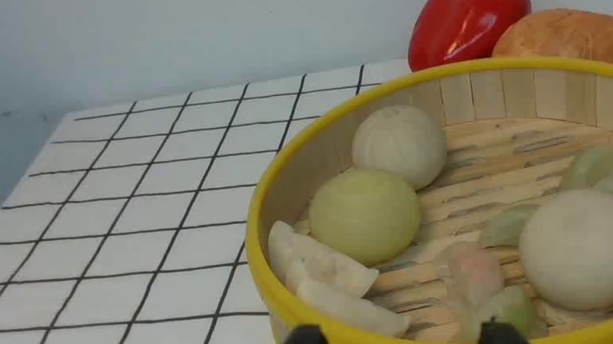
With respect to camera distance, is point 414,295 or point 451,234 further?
point 451,234

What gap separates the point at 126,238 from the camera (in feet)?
1.488

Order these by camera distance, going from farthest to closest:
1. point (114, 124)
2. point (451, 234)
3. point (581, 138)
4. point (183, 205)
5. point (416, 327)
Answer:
point (114, 124), point (183, 205), point (581, 138), point (451, 234), point (416, 327)

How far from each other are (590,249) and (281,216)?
0.490ft

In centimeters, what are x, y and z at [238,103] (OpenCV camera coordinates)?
(-5.2, -5.3, 56.9)

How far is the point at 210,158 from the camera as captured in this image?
509mm

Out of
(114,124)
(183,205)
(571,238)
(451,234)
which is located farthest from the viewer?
(114,124)

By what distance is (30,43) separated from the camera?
24.10 inches

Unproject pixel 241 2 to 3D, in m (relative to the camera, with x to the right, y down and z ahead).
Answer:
(-0.049, -0.130, 0.570)

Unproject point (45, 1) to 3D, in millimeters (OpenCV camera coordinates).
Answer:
(-199, -131, 590)

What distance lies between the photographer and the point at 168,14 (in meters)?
0.583

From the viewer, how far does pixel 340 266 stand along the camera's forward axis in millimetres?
309

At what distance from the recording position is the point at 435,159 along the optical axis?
364mm

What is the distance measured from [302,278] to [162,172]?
0.248 m

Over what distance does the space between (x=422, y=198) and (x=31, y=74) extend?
1.293 feet

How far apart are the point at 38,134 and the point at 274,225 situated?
0.398 metres

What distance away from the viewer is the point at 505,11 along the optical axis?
0.459 m

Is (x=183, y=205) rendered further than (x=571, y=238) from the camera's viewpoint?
Yes

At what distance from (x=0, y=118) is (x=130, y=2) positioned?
0.169 metres

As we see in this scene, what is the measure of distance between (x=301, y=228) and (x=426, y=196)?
6.8cm

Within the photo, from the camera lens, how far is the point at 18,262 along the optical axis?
460mm

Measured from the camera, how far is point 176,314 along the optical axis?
382 mm

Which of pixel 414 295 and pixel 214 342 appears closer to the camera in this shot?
pixel 414 295
